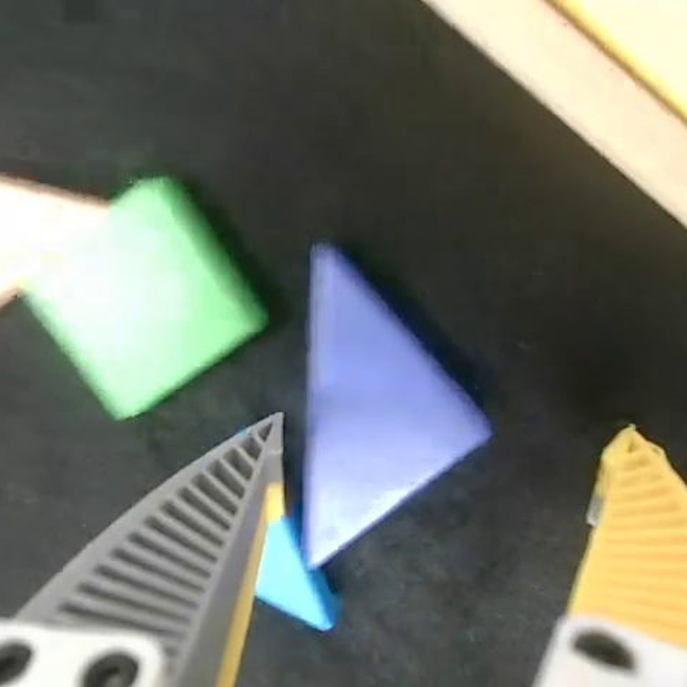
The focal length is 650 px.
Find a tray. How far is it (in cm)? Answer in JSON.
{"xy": [624, 135], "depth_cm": 11.3}
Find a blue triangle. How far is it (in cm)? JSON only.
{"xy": [294, 590], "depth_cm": 14.2}
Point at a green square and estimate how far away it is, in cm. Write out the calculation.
Position in the image: (145, 292)
Edges: (97, 236), (198, 371)
Size in pixels = √((198 - 97)² + (371 - 236)²) = 169 px
True size ≈ 3.4 cm
Distance = focal length × true size / size in pixels = 650 × 3.4 / 169 = 13.1 cm
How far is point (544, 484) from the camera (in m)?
0.132
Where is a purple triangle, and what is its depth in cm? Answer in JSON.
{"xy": [374, 408], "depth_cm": 12.7}
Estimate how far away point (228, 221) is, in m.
0.131
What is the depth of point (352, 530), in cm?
13.2
